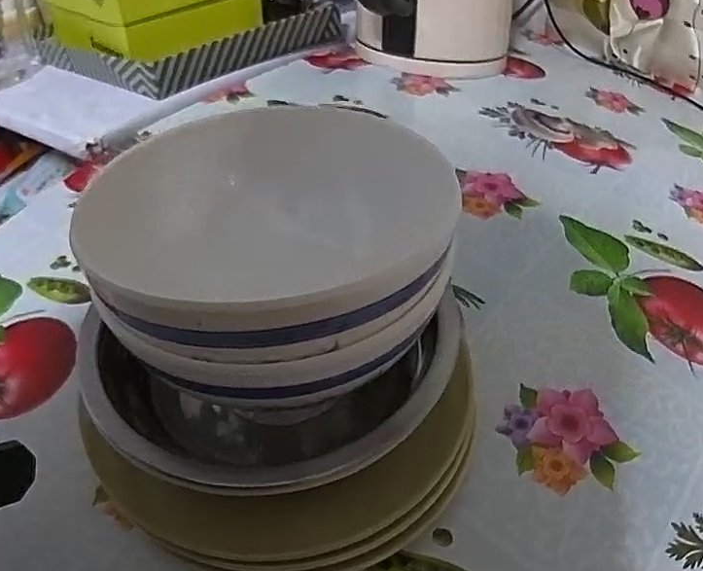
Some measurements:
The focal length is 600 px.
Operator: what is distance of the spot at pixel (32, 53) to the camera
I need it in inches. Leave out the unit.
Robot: 23.3
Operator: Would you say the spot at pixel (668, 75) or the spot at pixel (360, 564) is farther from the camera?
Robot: spot at pixel (668, 75)
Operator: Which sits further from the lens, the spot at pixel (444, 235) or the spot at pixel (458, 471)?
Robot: spot at pixel (458, 471)
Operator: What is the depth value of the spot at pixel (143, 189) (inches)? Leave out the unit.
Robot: 7.0
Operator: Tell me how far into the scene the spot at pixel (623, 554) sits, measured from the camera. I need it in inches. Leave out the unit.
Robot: 7.5
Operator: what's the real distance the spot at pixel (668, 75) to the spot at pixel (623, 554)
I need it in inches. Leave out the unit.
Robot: 22.1
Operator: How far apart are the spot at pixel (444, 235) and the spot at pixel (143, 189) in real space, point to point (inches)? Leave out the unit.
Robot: 3.7
